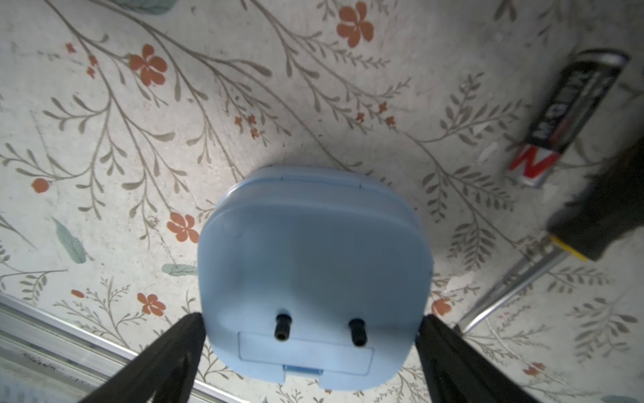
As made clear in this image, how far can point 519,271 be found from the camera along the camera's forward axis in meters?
0.12

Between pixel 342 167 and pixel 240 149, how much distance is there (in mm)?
49

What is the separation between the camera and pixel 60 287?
0.479 feet

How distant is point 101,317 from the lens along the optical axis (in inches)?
6.06

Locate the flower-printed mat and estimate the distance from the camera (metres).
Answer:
(104,139), 0.110 metres

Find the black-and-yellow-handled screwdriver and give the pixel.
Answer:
[599, 220]

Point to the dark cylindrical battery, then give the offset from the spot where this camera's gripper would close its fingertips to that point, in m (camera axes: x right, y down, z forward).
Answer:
[571, 115], offset (0.094, -0.079, -0.013)

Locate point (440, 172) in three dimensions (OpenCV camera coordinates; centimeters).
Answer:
(6.0, -1.1, 10.5)

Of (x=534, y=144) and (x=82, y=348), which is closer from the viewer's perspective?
(x=534, y=144)

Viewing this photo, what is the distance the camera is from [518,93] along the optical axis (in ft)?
0.30

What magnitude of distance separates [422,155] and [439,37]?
0.140 ft

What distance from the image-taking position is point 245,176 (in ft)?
0.37

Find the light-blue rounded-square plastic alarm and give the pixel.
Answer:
(314,244)

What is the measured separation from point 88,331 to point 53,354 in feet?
0.15

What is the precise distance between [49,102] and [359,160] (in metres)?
0.15

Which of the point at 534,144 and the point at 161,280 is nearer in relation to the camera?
the point at 534,144

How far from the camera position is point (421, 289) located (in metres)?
0.08

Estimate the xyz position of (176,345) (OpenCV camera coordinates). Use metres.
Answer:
(-0.047, 0.048, 0.078)

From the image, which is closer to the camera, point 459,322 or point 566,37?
point 566,37

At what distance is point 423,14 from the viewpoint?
3.34 inches

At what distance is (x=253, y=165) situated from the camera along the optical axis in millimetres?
110
